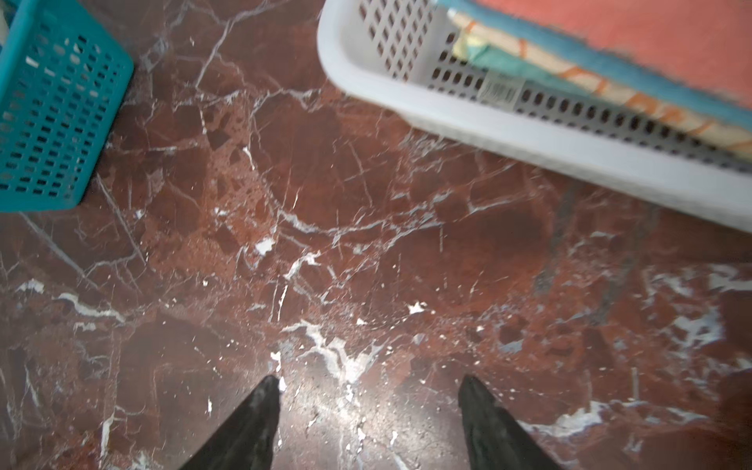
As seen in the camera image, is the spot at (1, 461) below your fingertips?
Yes.

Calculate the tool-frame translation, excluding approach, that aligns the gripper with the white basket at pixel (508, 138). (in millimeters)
Move 66 millimeters right and 71 millimeters up.

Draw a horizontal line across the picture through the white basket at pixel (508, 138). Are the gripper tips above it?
No.

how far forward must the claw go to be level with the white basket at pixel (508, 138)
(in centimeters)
6.3 centimeters in the pointing direction.

